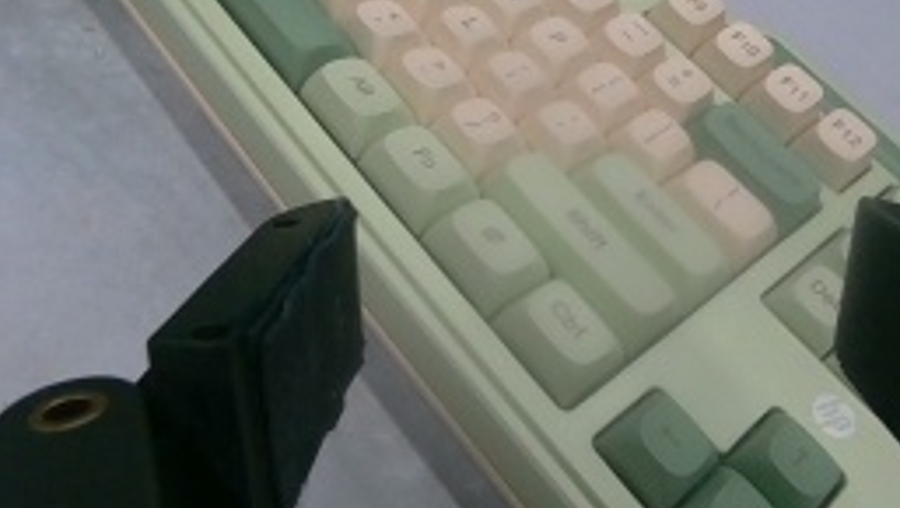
1. If a robot asked for the item further right, in the camera's view, chose wrongly, which did it take, the ctrl key near (562, 341) or the green space bar?
the green space bar
2. If the image is cropped to the columns between its left edge and the ctrl key near (562, 341)'s center, is the green space bar's center inside the crop?
yes
